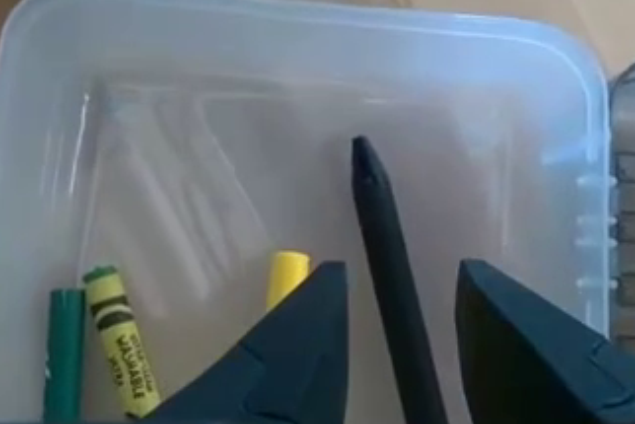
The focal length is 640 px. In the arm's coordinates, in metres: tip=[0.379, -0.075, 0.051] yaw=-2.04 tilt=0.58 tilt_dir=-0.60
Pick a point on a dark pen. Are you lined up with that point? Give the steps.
Dark pen: at (379, 243)
Where the gripper would land: (357, 294)
Gap right in the image ≈ 0.005 m
Gap up in the image ≈ 0.013 m
Image right, in the arm's axes = (cos(yaw), sin(yaw)) = (cos(-2.04), sin(-2.04)) = (-0.452, -0.892)
Image up, in the arm's axes = (-sin(yaw), cos(yaw)) = (0.892, -0.452)
Move = gap right · image right + gap up · image up = 0.005 · (-0.452, -0.892) + 0.013 · (0.892, -0.452) = (0.009, -0.010) m
Goal = tip + move = (0.379, -0.075) + (0.009, -0.010) = (0.388, -0.085) m
Distance to move = √(0.009² + (-0.010)²) = 0.013 m
Lined up (within 0.02 m)? 0.013 < 0.02, so yes
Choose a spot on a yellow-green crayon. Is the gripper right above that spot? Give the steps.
Yellow-green crayon: at (117, 336)
Where the gripper would land: (357, 294)
Gap right in the image ≈ -0.059 m
Gap up in the image ≈ -0.011 m
Image right, in the arm's axes = (cos(yaw), sin(yaw)) = (cos(-2.04), sin(-2.04)) = (-0.452, -0.892)
Image up, in the arm's axes = (-sin(yaw), cos(yaw)) = (0.892, -0.452)
Move = gap right · image right + gap up · image up = -0.059 · (-0.452, -0.892) + (-0.011) · (0.892, -0.452) = (0.017, 0.058) m
Goal = tip + move = (0.379, -0.075) + (0.017, 0.058) = (0.396, -0.017) m
Distance to move = √(0.017² + 0.058²) = 0.060 m
Lined up (within 0.02 m)? 0.060 ≥ 0.02, so no
